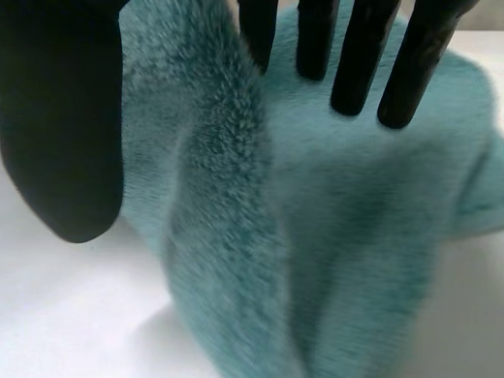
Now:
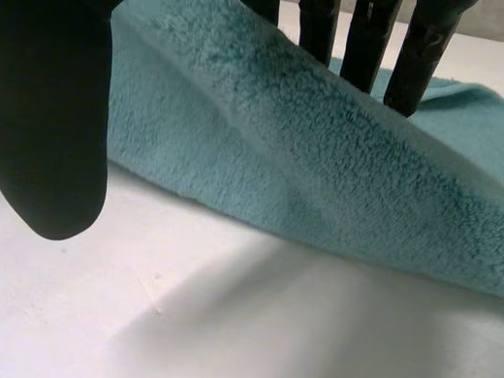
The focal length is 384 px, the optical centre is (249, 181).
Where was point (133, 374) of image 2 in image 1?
out of view
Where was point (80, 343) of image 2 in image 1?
out of view
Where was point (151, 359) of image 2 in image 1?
out of view
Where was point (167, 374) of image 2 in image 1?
out of view
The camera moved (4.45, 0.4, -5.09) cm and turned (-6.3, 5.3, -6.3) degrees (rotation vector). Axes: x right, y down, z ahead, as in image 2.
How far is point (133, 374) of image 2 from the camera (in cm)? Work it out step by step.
In image 1: out of view, so can't triangulate
Depth by eye: about 13.9 cm
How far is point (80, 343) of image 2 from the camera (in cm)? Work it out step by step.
In image 1: out of view, so can't triangulate
Depth by eye: about 14.7 cm
